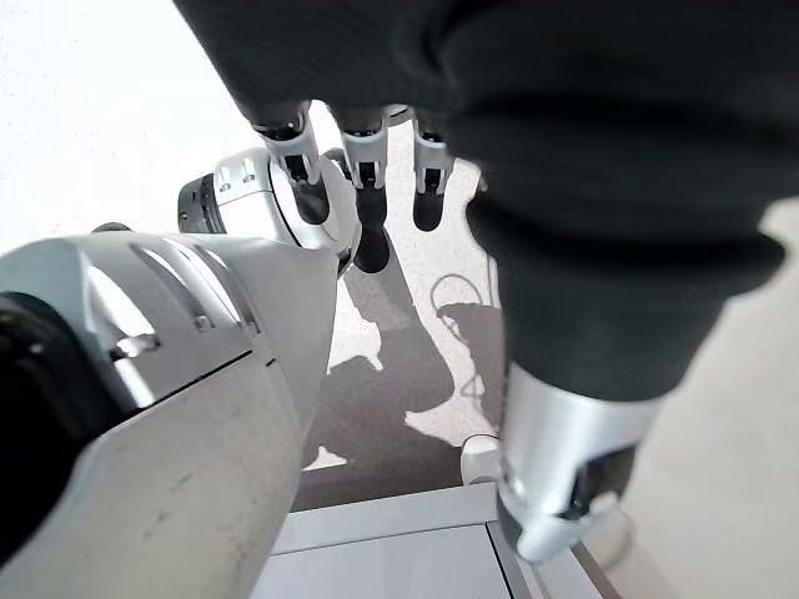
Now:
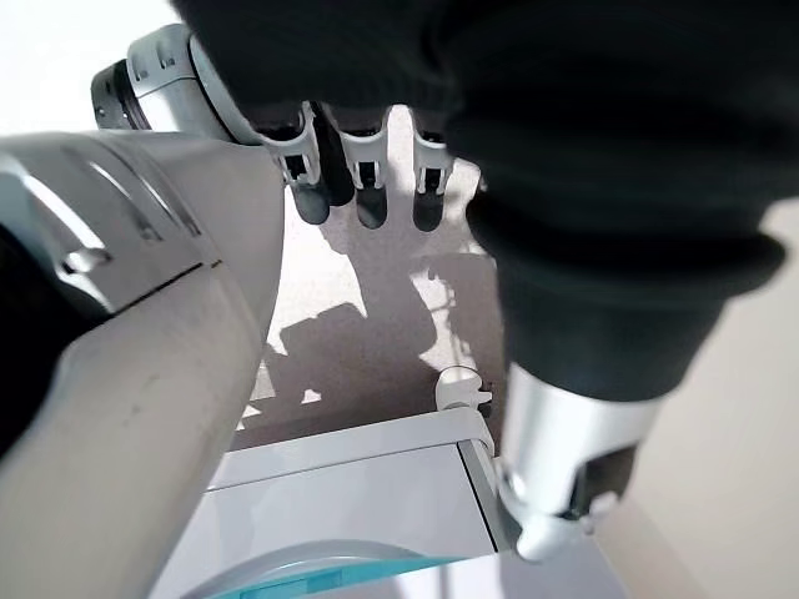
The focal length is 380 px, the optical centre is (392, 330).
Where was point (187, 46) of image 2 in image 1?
[268, 165]
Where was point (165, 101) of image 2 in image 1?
[242, 209]
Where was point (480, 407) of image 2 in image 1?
hidden
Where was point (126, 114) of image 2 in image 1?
[206, 218]
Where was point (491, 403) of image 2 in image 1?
hidden
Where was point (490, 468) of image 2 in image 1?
hidden
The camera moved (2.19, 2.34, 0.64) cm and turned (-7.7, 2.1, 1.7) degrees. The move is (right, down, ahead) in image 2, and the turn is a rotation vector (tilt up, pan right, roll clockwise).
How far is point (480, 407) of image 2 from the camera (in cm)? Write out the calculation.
Match in image 1: hidden, so can't triangulate
Estimated depth ≈ 73.6 cm
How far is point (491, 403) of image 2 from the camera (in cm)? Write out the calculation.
Match in image 1: hidden, so can't triangulate
Estimated depth ≈ 76.0 cm
